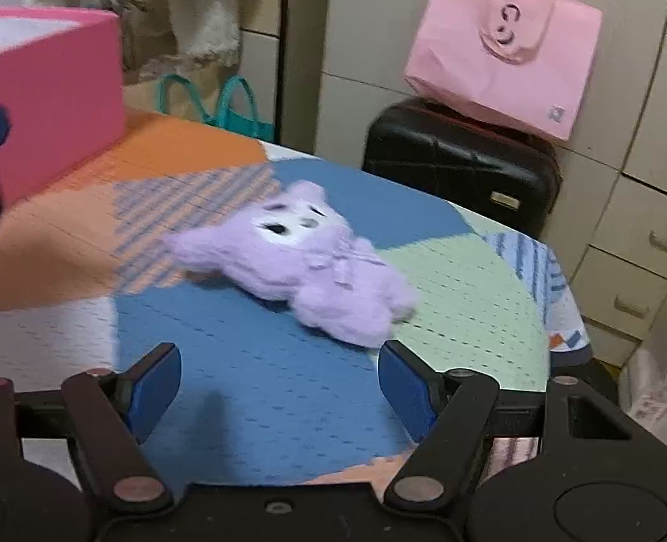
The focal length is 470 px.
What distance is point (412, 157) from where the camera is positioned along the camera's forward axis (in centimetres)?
80.0

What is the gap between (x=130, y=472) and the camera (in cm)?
6.1

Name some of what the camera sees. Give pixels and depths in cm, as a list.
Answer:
- pink box (31, 110): 25.4 cm

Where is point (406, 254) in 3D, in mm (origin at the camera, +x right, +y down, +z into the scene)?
(45, -10, 291)

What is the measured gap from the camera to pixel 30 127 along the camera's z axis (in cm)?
26.0

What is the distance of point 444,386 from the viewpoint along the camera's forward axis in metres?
0.10

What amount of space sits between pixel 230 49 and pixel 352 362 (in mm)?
1169

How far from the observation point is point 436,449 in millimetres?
72

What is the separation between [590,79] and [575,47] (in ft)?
0.45

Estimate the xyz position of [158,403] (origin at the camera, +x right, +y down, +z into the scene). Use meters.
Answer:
(-0.043, 0.034, 0.110)

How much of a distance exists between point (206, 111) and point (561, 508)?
1.20 m

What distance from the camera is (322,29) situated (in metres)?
1.06

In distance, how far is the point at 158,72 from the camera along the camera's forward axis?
41.91 inches

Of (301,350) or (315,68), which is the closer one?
(301,350)

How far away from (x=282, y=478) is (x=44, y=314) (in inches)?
5.77

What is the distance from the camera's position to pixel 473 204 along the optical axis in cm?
78.0

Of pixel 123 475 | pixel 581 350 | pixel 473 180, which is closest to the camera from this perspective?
pixel 123 475

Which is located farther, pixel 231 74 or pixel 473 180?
pixel 231 74
